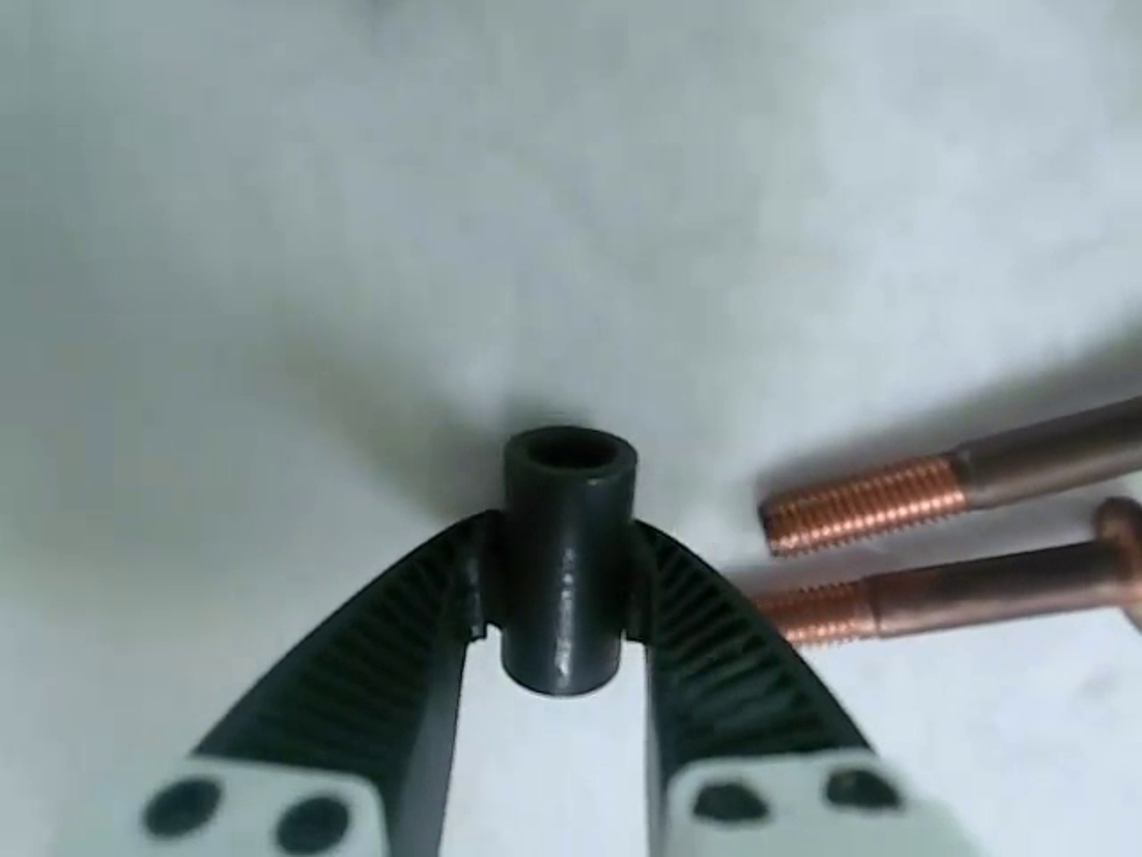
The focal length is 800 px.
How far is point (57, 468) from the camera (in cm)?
14.0
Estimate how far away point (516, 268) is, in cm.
12.2
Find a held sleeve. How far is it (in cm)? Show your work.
Location: (566, 582)
Edge pixels: (559, 696), (572, 426)
Apparent span = sqrt((572 - 559)**2 + (696 - 426)**2) = 270 px
Physical span ~ 4.4 cm
Depth = focal length * physical span / apparent span = 800 * 4.4 / 270 = 13.0 cm
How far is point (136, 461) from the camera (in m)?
0.139
